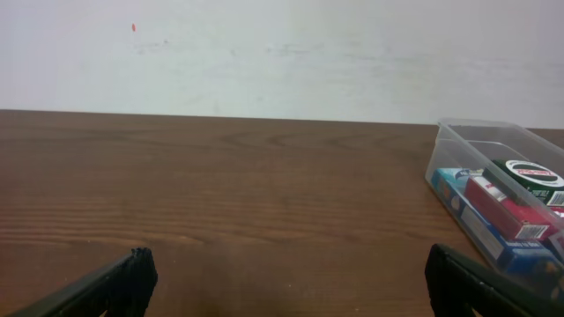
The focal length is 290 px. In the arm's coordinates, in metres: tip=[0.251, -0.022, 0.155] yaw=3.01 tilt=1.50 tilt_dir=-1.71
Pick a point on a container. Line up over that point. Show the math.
Container: at (512, 225)
Where the gripper would land: below the image
Error right in the image ≈ 0.254 m
Error up in the image ≈ 0.160 m
Image right, in the arm's axes = (cos(yaw), sin(yaw)) = (cos(3.01), sin(3.01)) = (-0.991, 0.131)
Image up, in the arm's axes = (-sin(yaw), cos(yaw)) = (-0.131, -0.991)
Move = error right · image right + error up · image up = 0.254 · (-0.991, 0.131) + 0.160 · (-0.131, -0.991) = (-0.273, -0.125) m
Target = tip + move = (0.251, -0.022) + (-0.273, -0.125) = (-0.022, -0.147) m
Distance to move = √((-0.273)² + (-0.125)²) = 0.300 m
Lined up to begin with (within 0.02 m)? 0.300 ≥ 0.02, so no
